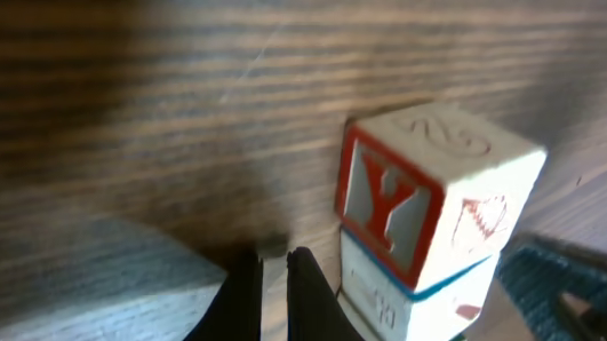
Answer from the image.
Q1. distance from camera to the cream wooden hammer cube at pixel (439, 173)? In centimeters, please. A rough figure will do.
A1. around 7 centimeters

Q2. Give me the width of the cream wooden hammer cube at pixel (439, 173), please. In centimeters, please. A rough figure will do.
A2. around 4 centimeters

